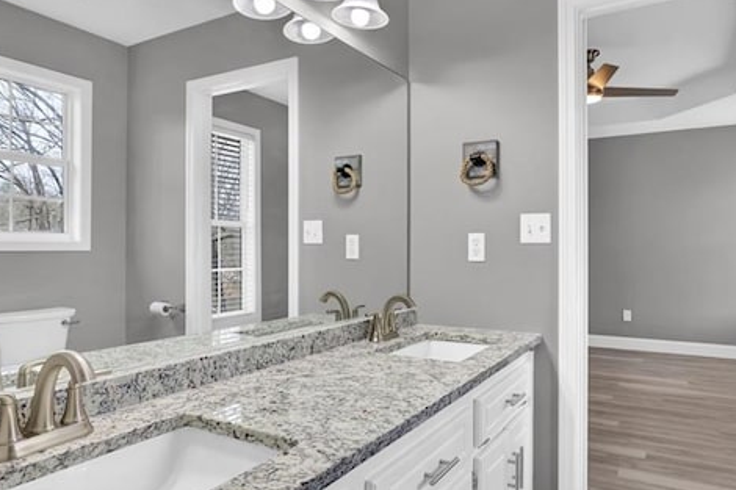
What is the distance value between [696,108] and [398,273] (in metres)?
4.13

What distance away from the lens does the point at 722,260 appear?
5.32 metres

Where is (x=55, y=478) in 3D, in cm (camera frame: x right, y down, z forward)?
(-54, 40, 92)

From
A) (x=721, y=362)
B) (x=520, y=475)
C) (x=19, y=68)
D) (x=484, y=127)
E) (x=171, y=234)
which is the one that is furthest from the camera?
(x=721, y=362)

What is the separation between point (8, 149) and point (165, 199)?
395mm

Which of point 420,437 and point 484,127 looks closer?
point 420,437

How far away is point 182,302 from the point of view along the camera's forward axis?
143 centimetres

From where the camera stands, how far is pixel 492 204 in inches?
85.9

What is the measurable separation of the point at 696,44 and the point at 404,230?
298cm

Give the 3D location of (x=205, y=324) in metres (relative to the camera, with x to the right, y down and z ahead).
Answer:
(-0.46, 0.23, 1.51)

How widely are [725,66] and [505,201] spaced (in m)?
3.47

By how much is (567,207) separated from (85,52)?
1656 millimetres

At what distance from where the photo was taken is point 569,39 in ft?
6.55

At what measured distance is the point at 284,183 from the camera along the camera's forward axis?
1804 millimetres

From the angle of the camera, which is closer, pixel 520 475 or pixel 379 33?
pixel 520 475

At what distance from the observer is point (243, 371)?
1.51 meters

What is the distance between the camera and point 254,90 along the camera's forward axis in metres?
1.67

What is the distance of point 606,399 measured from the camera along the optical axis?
3.92 metres

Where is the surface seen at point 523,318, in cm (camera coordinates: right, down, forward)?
(66, 31, 210)

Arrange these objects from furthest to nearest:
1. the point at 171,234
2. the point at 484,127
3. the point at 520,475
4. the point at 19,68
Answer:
the point at 484,127 → the point at 520,475 → the point at 171,234 → the point at 19,68

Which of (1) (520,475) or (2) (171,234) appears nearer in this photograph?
(2) (171,234)

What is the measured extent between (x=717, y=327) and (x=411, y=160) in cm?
484

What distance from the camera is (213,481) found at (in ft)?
3.52
